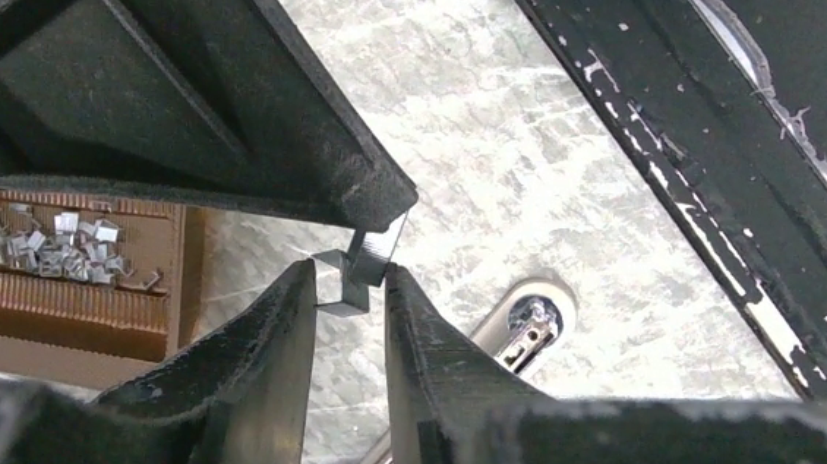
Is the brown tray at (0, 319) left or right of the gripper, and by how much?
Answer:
Left 0.221 meters
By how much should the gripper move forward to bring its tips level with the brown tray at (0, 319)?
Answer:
0.099 meters
